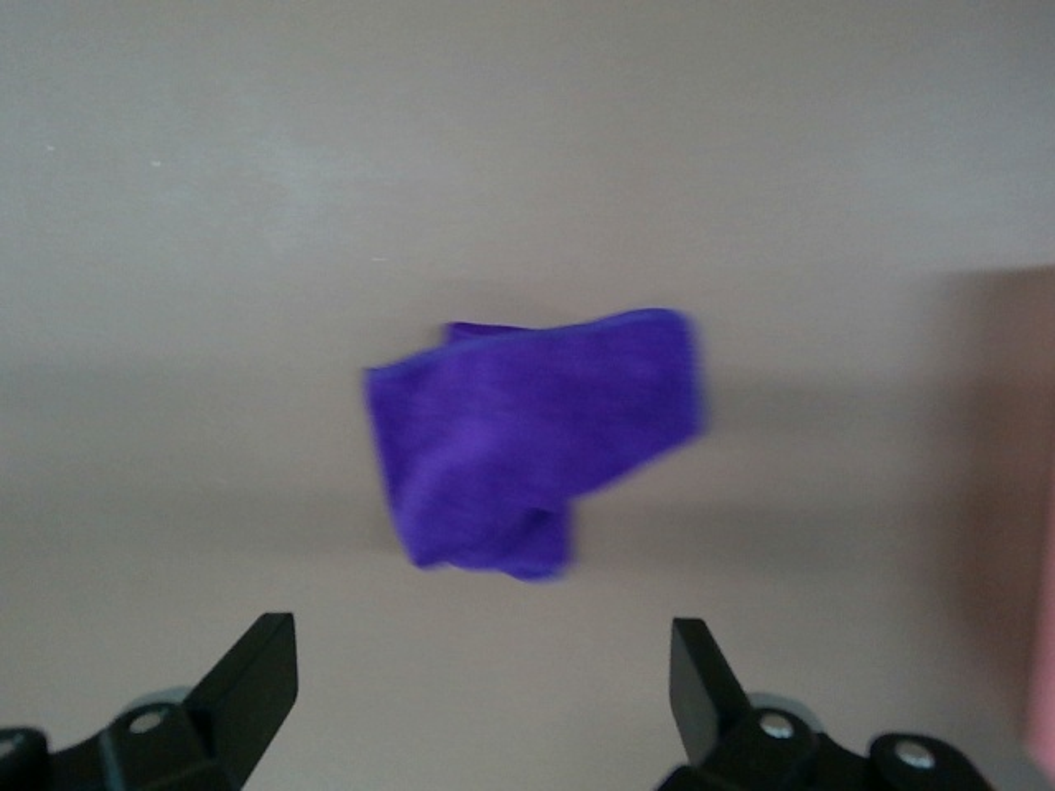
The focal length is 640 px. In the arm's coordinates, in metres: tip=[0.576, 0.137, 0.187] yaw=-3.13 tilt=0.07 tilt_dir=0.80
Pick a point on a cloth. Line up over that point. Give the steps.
Cloth: pixel (536, 439)
Spot straight below the gripper: (523, 460)
Error right in the image ~ 0.006 m
Error up in the image ~ 0.011 m
Image right, in the arm's axes = (cos(yaw), sin(yaw)) = (cos(-3.13), sin(-3.13)) = (-1.000, -0.012)
Image up, in the arm's axes = (-sin(yaw), cos(yaw)) = (0.012, -1.000)
Move = error right * image right + error up * image up = 0.006 * (-1.000, -0.012) + 0.011 * (0.012, -1.000) = (-0.006, -0.011) m
Target = tip + move = (0.576, 0.137) + (-0.006, -0.011) = (0.570, 0.126) m
Length of the move = sqrt((-0.006)**2 + (-0.011)**2) = 0.013 m
Lined up already (within 0.02 m)? 0.013 < 0.02, so yes
